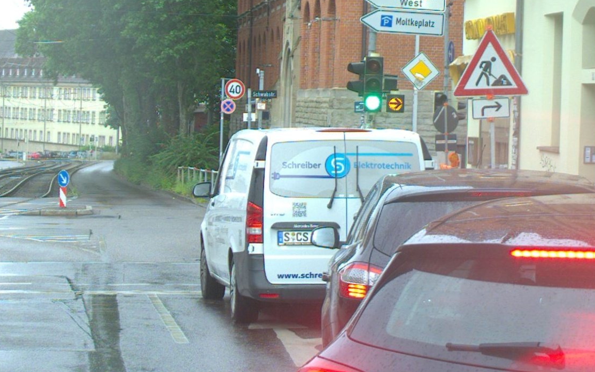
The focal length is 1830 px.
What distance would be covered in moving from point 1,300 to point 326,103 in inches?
1574

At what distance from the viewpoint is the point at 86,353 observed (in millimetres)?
14466

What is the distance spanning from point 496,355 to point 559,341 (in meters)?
0.23

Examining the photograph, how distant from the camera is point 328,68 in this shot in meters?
60.4

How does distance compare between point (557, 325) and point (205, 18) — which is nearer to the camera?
point (557, 325)

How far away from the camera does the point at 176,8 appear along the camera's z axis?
7552 cm

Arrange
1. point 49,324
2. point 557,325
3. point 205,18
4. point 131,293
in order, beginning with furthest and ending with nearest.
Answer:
point 205,18 > point 131,293 > point 49,324 > point 557,325

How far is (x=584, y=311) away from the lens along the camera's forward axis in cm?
443

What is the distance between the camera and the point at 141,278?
23633 mm

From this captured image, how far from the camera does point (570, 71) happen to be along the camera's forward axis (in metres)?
26.5

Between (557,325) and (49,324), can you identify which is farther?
(49,324)

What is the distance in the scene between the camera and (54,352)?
14558 mm

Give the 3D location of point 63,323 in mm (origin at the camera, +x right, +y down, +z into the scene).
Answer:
(-2188, 1283, 17096)

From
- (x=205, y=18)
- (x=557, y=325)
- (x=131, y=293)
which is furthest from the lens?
(x=205, y=18)

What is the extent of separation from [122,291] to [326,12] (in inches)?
1580

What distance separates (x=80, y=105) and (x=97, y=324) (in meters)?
28.4

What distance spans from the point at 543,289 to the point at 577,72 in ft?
72.8

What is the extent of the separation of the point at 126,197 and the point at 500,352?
4123 centimetres

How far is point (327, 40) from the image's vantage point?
60430 millimetres

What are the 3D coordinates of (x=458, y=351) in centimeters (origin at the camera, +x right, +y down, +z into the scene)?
(40, 41, 459)

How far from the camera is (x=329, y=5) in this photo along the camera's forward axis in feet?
197

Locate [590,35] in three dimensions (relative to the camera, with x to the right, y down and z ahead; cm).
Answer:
(397, -203, 2505)
